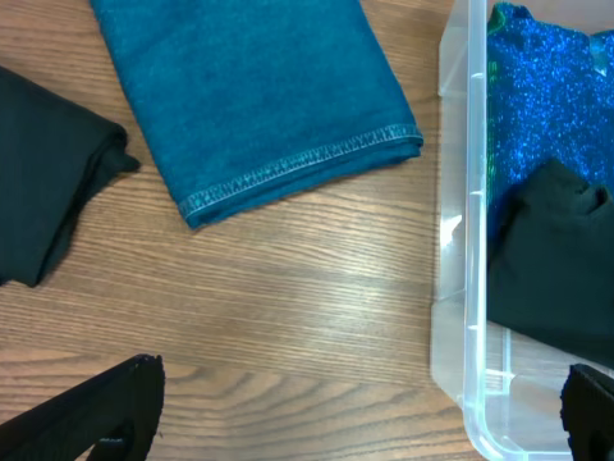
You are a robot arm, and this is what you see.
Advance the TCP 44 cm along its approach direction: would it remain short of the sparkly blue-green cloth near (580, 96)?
No
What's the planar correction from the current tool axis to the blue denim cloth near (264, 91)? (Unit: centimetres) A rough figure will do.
8 cm left, then 3 cm up
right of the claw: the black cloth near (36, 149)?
No
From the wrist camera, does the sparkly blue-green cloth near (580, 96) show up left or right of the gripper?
Right
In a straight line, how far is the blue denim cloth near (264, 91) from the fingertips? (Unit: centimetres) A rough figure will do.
Approximately 29 cm
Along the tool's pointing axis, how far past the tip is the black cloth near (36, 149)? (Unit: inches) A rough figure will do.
Approximately 9 in
